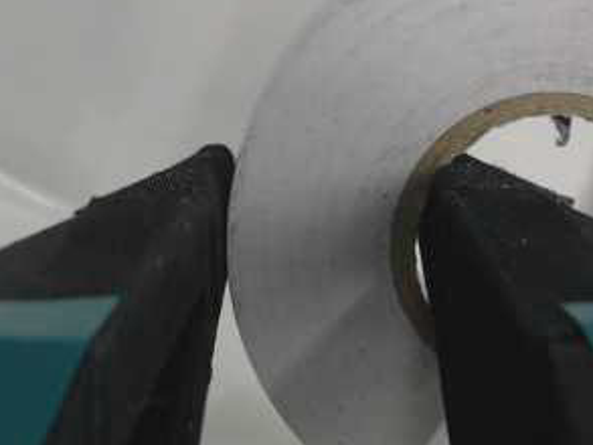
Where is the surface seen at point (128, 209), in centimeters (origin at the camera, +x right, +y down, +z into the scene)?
(-1.7, -0.1, 13.2)

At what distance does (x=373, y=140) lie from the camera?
0.452ft

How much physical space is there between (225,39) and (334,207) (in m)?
0.099

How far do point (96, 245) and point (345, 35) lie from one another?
3.6 centimetres

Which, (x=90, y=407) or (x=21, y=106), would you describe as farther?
(x=21, y=106)

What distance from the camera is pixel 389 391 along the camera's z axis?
14.2 centimetres

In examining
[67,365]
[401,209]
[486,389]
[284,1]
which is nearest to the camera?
[67,365]

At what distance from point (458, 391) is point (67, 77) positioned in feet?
0.421

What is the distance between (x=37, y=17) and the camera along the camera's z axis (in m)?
0.233

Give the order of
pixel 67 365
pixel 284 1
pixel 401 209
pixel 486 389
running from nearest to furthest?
pixel 67 365 < pixel 486 389 < pixel 401 209 < pixel 284 1

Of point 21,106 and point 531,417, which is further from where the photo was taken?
point 21,106

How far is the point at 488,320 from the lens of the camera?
4.31 inches

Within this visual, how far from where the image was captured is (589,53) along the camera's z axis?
0.439ft

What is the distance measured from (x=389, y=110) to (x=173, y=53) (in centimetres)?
10.2

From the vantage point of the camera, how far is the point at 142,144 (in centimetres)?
23.3

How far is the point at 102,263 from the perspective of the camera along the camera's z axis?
0.113 m

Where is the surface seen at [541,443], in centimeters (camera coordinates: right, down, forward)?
(1.7, 1.5, 9.1)

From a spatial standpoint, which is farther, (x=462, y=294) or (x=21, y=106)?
(x=21, y=106)

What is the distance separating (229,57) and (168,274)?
0.120 meters

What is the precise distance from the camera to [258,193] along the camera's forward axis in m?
0.139

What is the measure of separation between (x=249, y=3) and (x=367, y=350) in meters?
0.106

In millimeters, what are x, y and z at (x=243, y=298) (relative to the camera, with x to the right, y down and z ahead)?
(-6, 8, 141)

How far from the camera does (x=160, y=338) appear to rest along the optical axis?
0.374 ft
